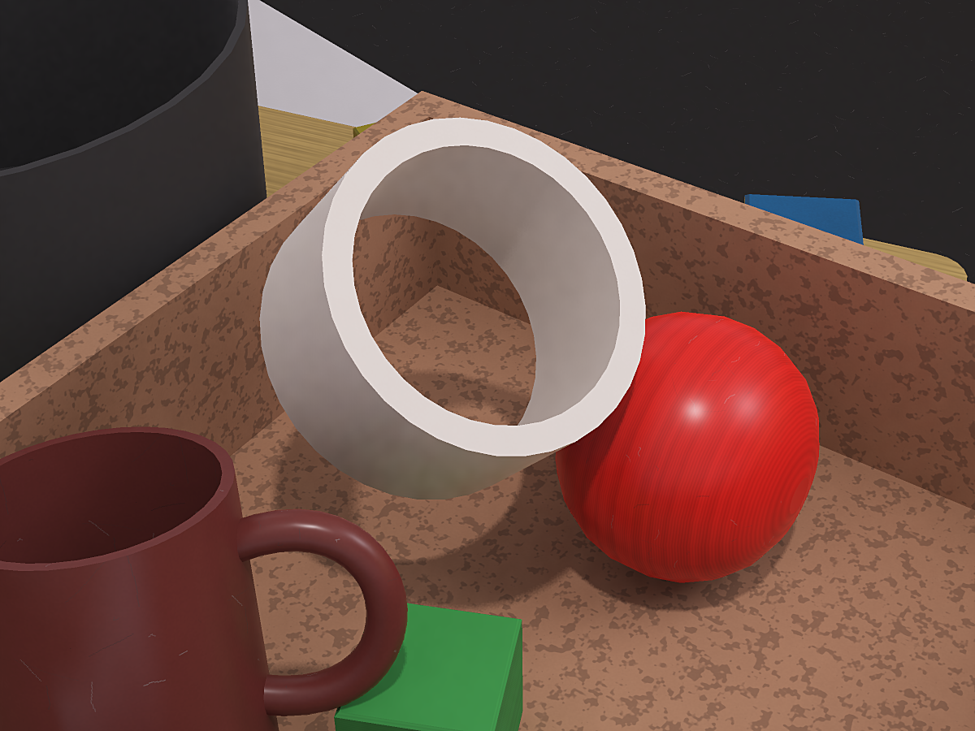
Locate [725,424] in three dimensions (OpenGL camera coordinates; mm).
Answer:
(64, -16, -423)

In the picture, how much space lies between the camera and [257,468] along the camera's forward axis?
514 millimetres

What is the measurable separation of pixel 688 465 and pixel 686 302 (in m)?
0.108

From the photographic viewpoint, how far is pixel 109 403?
1.507 ft

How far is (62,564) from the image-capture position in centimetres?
33.9

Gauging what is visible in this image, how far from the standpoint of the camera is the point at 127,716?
35.4 centimetres

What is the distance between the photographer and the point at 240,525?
0.369m

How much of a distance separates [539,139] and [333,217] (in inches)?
6.13

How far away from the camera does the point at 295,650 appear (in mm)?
455

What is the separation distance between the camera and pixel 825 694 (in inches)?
17.30

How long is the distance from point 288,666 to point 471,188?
0.474ft

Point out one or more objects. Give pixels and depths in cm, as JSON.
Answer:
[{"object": "mug", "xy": [163, 594], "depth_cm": 34.8}]

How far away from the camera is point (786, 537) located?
1.594 ft

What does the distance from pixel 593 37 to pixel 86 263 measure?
229.5 cm

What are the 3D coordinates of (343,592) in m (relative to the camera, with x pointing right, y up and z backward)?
(-0.043, -0.068, -0.472)

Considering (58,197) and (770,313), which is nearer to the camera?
(58,197)

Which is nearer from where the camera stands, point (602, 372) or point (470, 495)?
point (602, 372)

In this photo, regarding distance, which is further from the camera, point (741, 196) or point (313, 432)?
point (741, 196)
